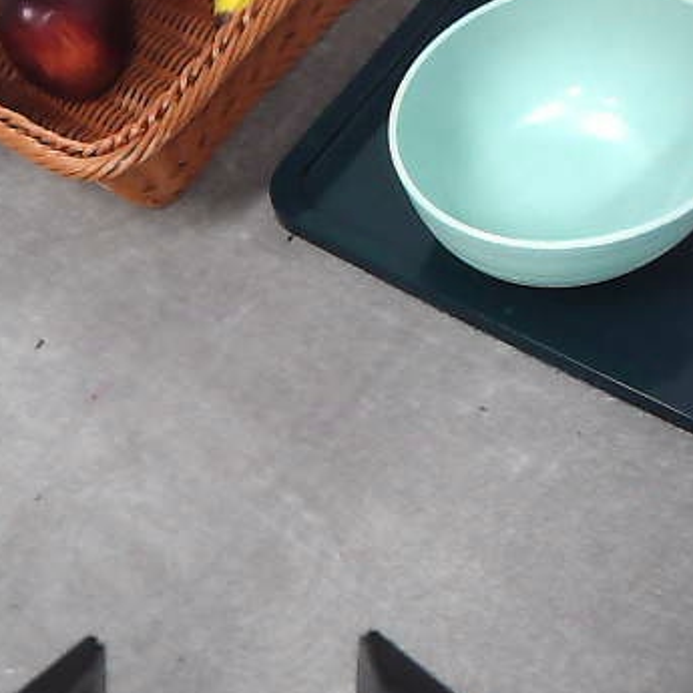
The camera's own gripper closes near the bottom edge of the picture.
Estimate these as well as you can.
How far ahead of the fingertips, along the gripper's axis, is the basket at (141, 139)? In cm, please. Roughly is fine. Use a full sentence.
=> Moving straight along its axis, the tool tip reaches the level of the basket at (141, 139) after 28cm.
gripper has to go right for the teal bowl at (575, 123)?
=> yep
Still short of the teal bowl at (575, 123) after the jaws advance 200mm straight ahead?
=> yep
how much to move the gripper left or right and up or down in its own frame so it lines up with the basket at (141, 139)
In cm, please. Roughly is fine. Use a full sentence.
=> Aligning the claw with the basket at (141, 139) in the gripper's own frame takes 3cm left and 6cm up.
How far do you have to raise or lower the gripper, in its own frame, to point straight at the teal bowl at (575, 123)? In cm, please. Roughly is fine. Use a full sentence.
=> In the end effector's frame, the vertical correction needed to align with the teal bowl at (575, 123) is 6cm up.
